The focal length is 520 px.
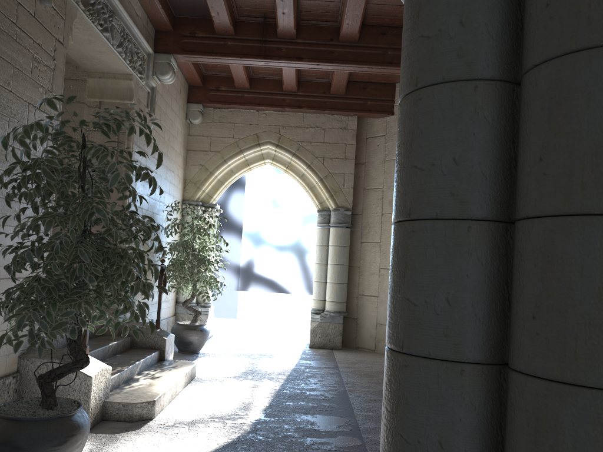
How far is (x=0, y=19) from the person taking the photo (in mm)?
2533

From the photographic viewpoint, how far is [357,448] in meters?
2.85

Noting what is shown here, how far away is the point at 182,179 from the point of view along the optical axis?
647 cm

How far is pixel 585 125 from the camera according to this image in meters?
0.72

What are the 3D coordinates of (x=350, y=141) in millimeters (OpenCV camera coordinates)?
(620, -1372, 6576)

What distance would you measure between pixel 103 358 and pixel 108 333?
658mm

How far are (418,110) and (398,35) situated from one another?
4505 mm

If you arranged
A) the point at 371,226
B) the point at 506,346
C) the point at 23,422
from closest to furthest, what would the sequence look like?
the point at 506,346
the point at 23,422
the point at 371,226

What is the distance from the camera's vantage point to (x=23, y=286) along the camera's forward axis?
213cm

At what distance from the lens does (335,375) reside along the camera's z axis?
15.8 ft

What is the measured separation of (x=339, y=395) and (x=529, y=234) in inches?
137

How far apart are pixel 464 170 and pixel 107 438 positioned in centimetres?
258

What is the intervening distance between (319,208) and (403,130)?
5.80 m

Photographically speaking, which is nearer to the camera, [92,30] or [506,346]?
[506,346]

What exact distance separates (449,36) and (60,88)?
2.94m

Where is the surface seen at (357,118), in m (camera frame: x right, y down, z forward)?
(0.70, -1.66, 6.59)

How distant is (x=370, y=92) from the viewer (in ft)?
21.2

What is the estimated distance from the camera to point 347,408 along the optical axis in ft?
12.1

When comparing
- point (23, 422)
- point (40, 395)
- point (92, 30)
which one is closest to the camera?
point (23, 422)

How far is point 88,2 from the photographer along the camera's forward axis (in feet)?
11.4

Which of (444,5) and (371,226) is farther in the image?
(371,226)

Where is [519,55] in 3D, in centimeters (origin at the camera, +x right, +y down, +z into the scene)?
(36, -33, 87)

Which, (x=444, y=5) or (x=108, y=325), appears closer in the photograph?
(x=444, y=5)
